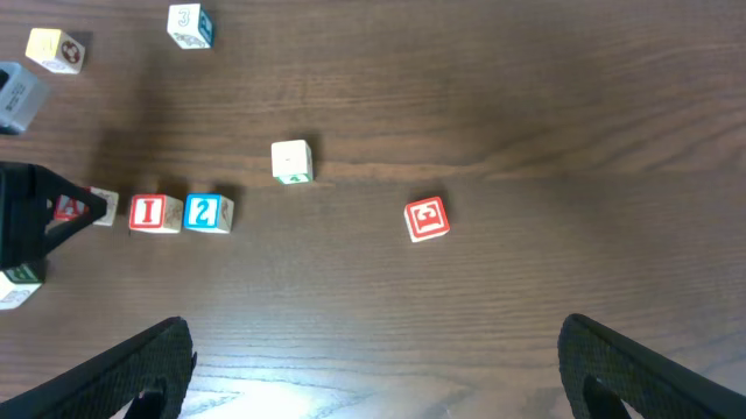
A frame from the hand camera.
* **the blue-marked cube at (x=208, y=213) forward offset from the jaw tips along the gripper's axis:** 215 millimeters
* **gap fingertips the pale cube at (x=291, y=151):** 254 millimeters
* **lens-to-red-faced cube at (x=426, y=219) distance:** 310 millimeters
* **L/R offset from the jaws to the blue-marked cube at (x=208, y=213):** Left by 138 millimeters
